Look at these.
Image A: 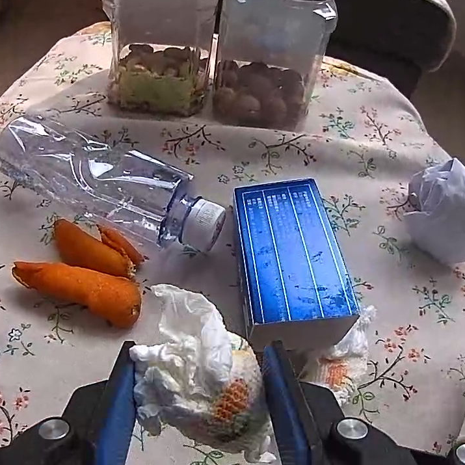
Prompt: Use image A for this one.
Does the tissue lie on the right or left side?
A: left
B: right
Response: B: right

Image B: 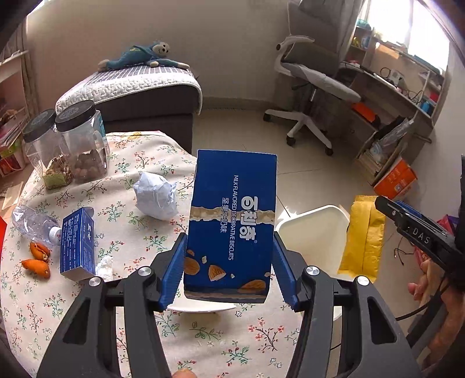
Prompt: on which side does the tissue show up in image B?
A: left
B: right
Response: A: left

